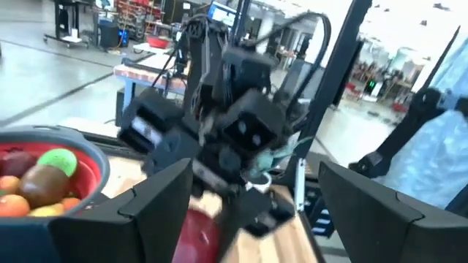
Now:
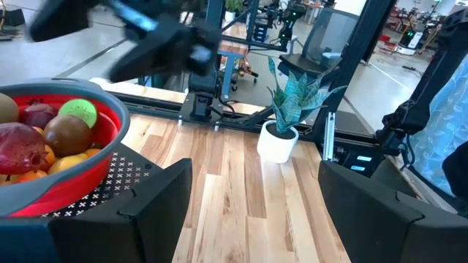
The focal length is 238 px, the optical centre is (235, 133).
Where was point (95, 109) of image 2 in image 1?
[75, 158]
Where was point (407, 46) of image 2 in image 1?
[370, 94]
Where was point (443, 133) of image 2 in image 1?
[406, 176]
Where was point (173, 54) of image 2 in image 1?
moved
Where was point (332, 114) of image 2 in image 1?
[302, 160]
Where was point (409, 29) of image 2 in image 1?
[370, 79]
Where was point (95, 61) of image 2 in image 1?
[72, 96]
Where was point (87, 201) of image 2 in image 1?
hidden
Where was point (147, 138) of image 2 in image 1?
[123, 182]
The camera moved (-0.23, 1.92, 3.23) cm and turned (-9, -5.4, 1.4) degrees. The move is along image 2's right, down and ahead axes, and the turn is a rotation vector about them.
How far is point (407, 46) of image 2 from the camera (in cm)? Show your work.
Match in image 1: (370, 94)
Lens distortion: small
With the camera's turn undone = (370, 94) rotated by (9, 5.4, -1.4) degrees = (407, 46)
Parallax in x = 407 − 407 = 0 px, too small to triangulate
Depth by eye ≈ 474.0 cm
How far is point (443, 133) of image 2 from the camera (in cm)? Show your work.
Match in image 1: (406, 176)
Lens distortion: small
With the camera's turn undone = (406, 176) rotated by (9, 5.4, -1.4) degrees = (440, 135)
Parallax in x = 440 − 443 = -3 px, too small to triangulate
Depth by eye ≈ 205.9 cm
